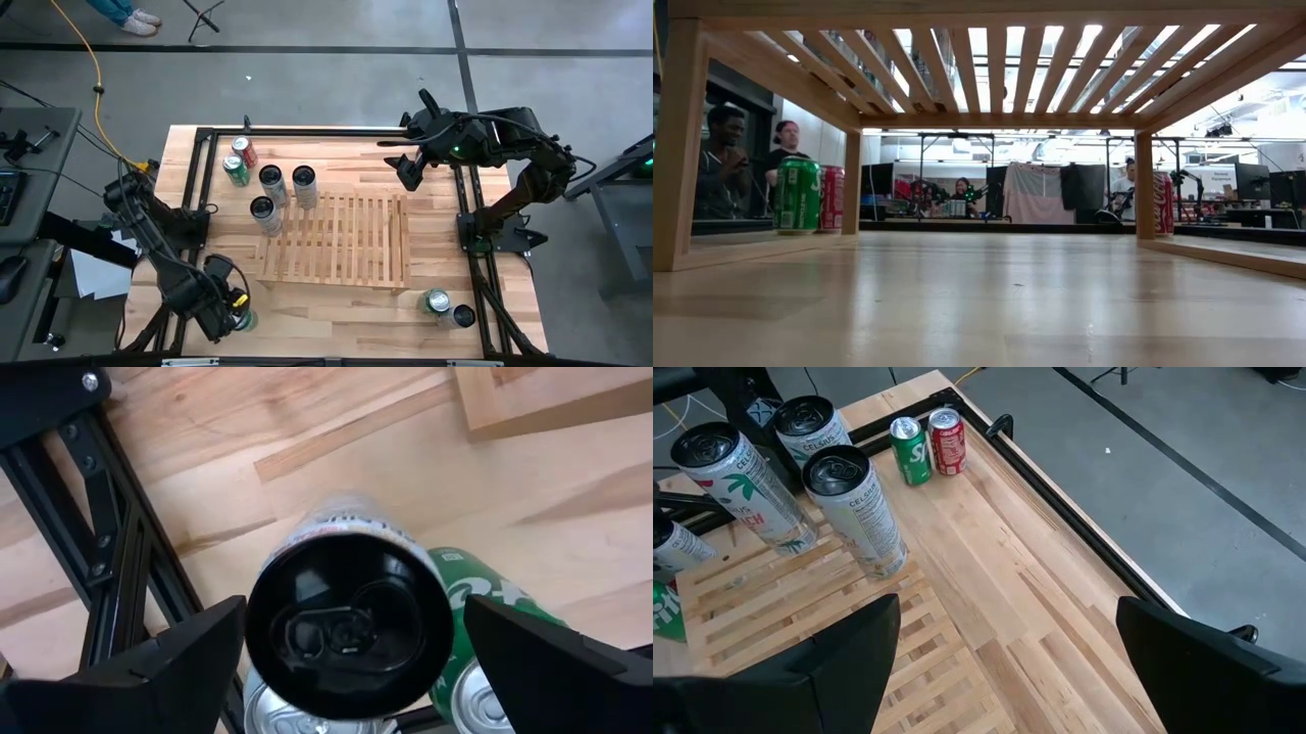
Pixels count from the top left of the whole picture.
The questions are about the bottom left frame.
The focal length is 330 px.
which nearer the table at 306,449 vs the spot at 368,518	the spot at 368,518
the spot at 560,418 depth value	0.21 meters
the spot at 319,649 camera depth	0.10 meters
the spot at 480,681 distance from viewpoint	0.13 meters
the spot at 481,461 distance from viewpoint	0.23 meters
